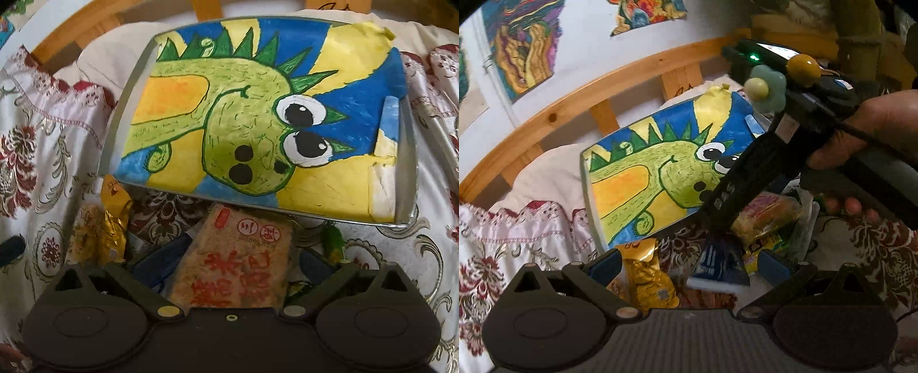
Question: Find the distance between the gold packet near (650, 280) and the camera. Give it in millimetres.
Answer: 248 millimetres

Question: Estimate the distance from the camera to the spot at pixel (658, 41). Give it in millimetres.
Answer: 458 millimetres

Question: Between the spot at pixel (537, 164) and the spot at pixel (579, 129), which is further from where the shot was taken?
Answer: the spot at pixel (579, 129)

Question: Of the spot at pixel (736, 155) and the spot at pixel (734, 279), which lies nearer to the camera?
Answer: the spot at pixel (734, 279)

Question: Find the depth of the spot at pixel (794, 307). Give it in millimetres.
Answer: 57 millimetres

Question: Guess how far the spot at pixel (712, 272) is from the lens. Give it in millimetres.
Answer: 152 millimetres

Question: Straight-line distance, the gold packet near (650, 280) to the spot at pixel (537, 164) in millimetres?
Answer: 350 millimetres

